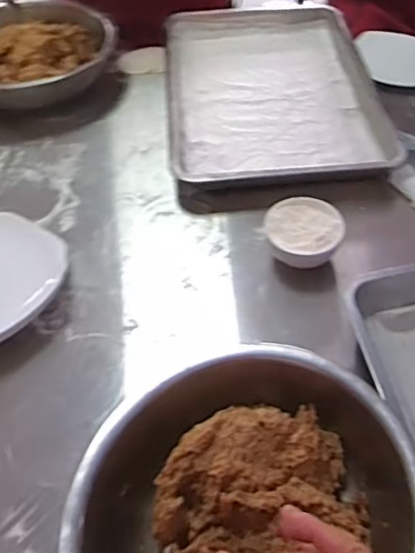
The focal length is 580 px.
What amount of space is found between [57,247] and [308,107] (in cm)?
45.4

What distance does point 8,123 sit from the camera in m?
0.949

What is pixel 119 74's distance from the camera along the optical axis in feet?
3.326

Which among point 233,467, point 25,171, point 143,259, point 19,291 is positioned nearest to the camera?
point 233,467

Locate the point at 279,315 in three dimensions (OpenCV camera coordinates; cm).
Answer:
(8.8, 4.4, 69.2)

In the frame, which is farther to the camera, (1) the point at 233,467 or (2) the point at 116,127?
(2) the point at 116,127

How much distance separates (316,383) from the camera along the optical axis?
1.860 ft

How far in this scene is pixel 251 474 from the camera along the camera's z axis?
1.656 feet

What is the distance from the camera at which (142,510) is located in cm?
54.5

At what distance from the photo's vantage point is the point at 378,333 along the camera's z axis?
63.5 centimetres

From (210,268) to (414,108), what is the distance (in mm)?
446

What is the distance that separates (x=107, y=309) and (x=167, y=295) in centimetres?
6.7

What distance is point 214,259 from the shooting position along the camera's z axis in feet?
2.442

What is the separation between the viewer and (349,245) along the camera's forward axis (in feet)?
2.360

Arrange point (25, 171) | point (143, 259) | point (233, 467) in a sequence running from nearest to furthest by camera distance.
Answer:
point (233, 467) → point (143, 259) → point (25, 171)

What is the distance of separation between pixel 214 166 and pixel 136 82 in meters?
0.265

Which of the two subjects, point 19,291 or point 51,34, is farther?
point 51,34

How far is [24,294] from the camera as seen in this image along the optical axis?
26.18 inches

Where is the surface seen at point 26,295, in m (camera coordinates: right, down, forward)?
(-0.183, 0.015, 0.665)

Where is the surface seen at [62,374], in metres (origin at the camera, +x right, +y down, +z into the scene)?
(-0.144, 0.097, 0.664)

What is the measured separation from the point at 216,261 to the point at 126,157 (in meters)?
0.250

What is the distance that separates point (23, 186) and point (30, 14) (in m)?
0.370

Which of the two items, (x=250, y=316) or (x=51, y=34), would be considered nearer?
(x=250, y=316)
